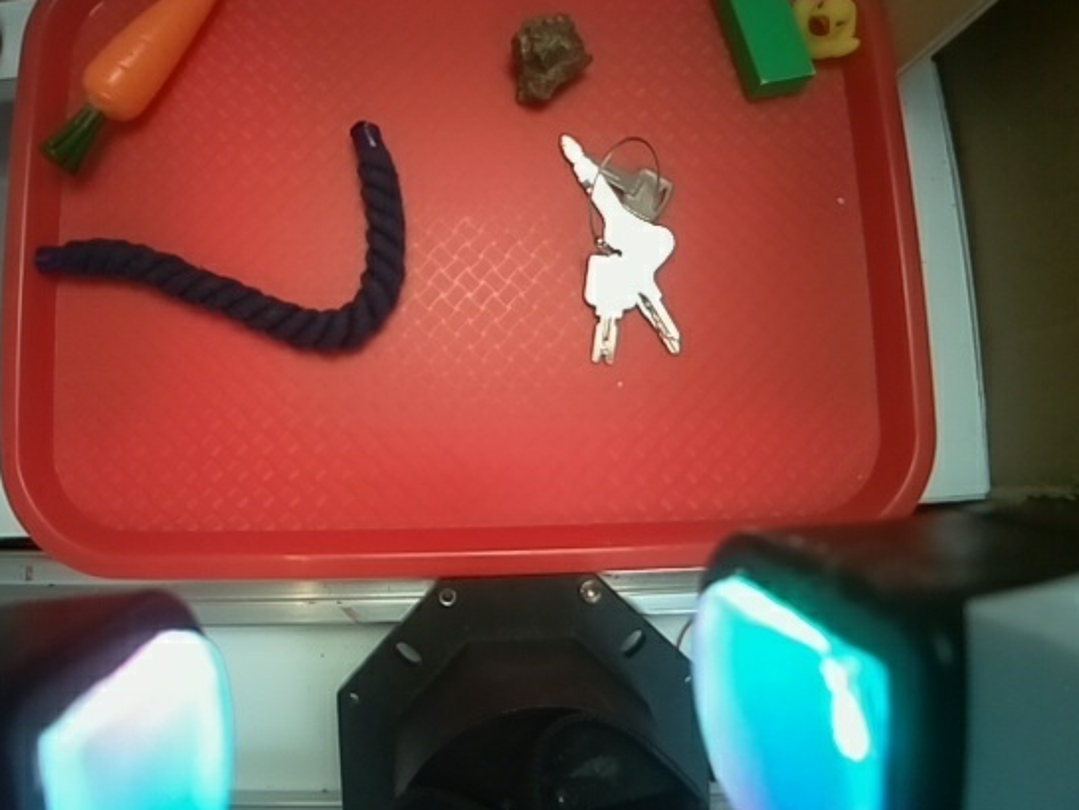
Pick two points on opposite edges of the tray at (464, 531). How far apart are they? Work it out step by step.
Physical span ≈ 41.9 cm
Opposite edges: (6, 250), (915, 240)
Span in the image = √((915 - 6)² + (250 - 240)²) = 909 px
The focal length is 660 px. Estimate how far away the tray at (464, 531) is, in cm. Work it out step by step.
Depth = focal length · physical span / span in the image = 660 · 41.9 / 909 = 30.4 cm
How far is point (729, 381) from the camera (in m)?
0.302
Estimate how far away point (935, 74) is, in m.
0.324
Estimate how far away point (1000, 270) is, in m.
0.298
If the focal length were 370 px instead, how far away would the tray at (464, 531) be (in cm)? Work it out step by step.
Depth = focal length · physical span / span in the image = 370 · 41.9 / 909 = 17.1 cm
